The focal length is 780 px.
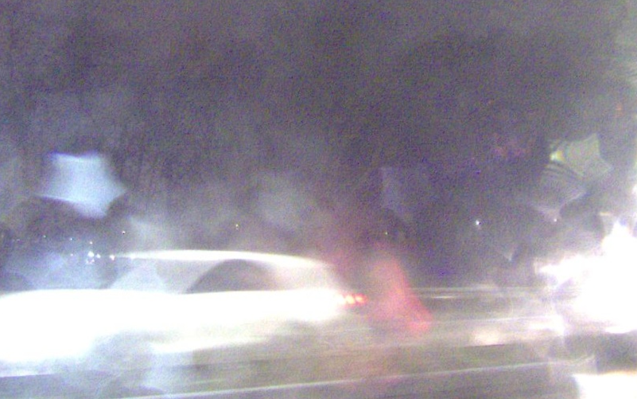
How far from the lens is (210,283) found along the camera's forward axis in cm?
814

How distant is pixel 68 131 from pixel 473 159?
19.0 m

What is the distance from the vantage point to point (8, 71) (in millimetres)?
39278

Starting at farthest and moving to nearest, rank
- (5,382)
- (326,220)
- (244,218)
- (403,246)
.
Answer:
(403,246) > (326,220) > (244,218) > (5,382)

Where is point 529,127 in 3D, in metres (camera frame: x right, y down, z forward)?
(8.83, -2.91, 35.06)

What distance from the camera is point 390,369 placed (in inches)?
171

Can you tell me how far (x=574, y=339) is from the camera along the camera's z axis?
5.79 metres

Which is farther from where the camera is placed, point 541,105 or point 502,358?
point 541,105

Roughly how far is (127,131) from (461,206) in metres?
17.0

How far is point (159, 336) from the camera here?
7.64 meters

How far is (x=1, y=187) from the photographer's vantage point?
19093mm

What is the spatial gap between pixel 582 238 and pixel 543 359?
3276 cm

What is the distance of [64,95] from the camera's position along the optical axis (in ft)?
114

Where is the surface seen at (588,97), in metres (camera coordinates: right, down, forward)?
(10.62, -3.84, 33.24)

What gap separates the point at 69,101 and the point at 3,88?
9.75 ft

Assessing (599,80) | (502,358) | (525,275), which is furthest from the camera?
(599,80)

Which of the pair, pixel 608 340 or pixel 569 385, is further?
pixel 608 340

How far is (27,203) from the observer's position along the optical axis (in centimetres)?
1755

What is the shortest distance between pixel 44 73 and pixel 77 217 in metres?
15.8

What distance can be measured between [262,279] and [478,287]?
558 inches

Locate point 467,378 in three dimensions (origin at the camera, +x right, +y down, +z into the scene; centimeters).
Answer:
(86, 101, 468)

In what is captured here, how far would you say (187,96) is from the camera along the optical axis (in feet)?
154
